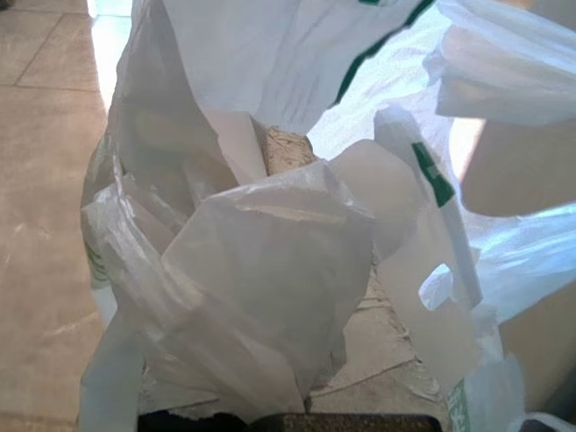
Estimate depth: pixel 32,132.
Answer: About 122.3 cm.
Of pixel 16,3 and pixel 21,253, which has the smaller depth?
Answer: Pixel 21,253.
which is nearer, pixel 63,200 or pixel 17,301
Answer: Pixel 17,301.
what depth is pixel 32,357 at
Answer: About 84.6 cm.
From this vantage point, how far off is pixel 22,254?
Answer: About 98.1 cm.
